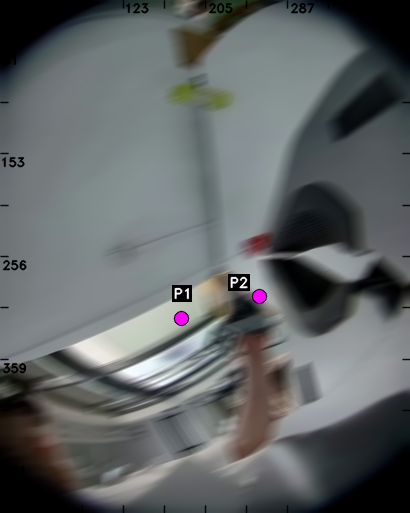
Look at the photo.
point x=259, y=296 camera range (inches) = 21.9
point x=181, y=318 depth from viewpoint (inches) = 49.4
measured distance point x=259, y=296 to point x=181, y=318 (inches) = 40.0
